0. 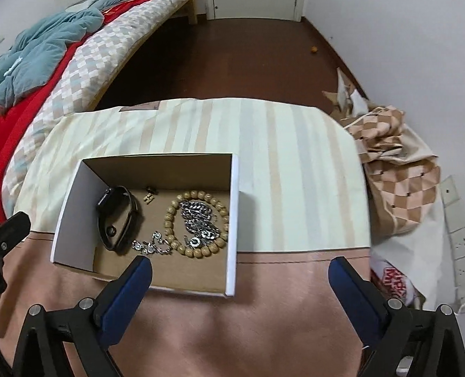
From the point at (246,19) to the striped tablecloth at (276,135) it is 2.069 m.
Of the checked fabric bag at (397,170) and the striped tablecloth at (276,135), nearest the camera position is the striped tablecloth.
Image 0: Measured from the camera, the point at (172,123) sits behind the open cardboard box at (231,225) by 0.140 m.
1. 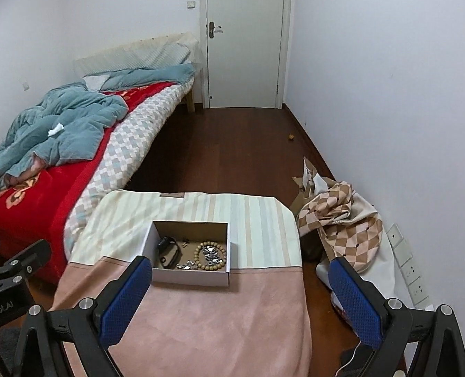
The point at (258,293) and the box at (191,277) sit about 0.140 m from each other.
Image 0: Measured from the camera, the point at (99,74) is 0.450 m away.
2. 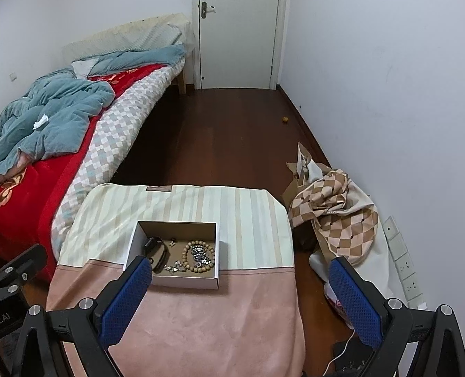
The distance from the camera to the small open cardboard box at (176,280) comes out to 0.348 m.
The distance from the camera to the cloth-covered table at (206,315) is 0.353 m.
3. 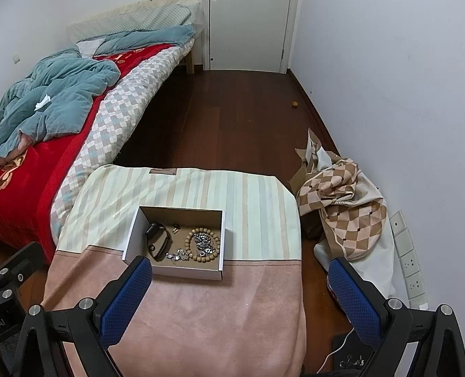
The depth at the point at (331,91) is 1.216 m.
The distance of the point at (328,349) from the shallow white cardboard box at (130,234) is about 0.812 m.
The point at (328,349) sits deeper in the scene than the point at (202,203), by 0.102 m.
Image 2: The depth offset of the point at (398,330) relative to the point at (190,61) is -1.929 m.
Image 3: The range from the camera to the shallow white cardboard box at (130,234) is 0.359 m.
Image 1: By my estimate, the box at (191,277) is 0.377 m from the camera.
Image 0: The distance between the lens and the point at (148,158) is 0.195 m.
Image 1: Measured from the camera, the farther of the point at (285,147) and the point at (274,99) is the point at (274,99).
